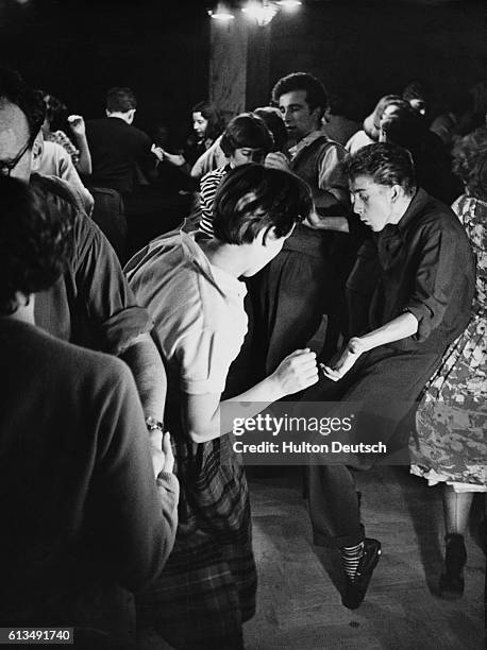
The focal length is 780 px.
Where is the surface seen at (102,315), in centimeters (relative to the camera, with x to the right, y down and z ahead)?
(-32, -2, 178)

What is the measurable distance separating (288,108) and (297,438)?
0.92m

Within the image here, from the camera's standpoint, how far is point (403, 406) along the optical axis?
7.55 feet

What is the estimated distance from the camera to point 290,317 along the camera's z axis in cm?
214

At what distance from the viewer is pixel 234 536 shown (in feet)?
6.98

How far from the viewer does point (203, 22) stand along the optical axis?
2092 mm

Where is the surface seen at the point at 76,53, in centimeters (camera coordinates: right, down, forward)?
(-44, -71, 204)

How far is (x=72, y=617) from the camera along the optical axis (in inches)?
72.8

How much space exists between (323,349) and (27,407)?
0.91 metres

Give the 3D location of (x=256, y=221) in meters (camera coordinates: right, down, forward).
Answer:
(0.03, -0.25, 1.85)

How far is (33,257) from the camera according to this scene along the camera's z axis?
1433 millimetres

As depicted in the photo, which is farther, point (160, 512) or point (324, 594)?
point (324, 594)

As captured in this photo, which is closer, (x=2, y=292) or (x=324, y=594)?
(x=2, y=292)

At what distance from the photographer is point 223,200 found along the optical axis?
188 cm

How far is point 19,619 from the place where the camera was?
194 cm

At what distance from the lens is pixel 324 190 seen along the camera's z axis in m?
2.10

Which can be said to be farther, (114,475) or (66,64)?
(66,64)

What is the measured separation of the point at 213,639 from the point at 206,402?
0.69 metres

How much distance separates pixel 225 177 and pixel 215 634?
48.1 inches

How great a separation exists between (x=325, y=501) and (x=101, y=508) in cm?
94

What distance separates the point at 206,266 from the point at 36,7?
847mm
